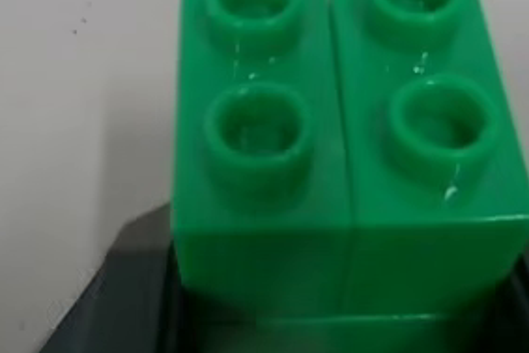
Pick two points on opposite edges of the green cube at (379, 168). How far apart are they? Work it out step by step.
Physical size ≈ 3.3 cm
Edges: (173, 176), (526, 163)
Size in pixels = √((526 − 173)² + (176 − 163)²) = 353 px
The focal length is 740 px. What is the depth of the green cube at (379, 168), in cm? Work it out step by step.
Distance = focal length × physical size / size in pixels = 740 × 3.3 / 353 = 6.9 cm
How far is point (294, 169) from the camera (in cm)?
6.6
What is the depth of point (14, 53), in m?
0.129
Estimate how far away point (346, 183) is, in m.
0.068
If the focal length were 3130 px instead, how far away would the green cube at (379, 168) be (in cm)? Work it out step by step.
Distance = focal length × physical size / size in pixels = 3130 × 3.3 / 353 = 29.3 cm
